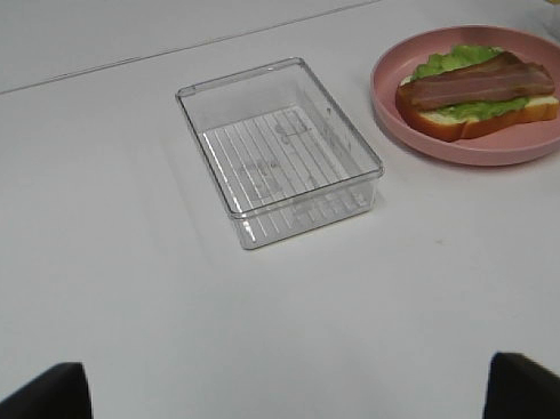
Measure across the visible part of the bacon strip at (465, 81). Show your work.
True size ~ 14.2 cm
Edges: (400, 91), (545, 70)
Size in pixels = sqrt((545 - 400)**2 + (91 - 70)**2) = 147 px
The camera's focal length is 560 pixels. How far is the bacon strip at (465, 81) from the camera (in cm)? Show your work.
Distance = focal length * true size / size in pixels = 560 * 14.2 / 147 = 54.1 cm
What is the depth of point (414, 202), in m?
0.497
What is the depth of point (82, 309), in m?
0.442
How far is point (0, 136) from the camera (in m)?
0.596
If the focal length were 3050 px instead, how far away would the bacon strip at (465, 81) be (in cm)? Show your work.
Distance = focal length * true size / size in pixels = 3050 * 14.2 / 147 = 294.6 cm
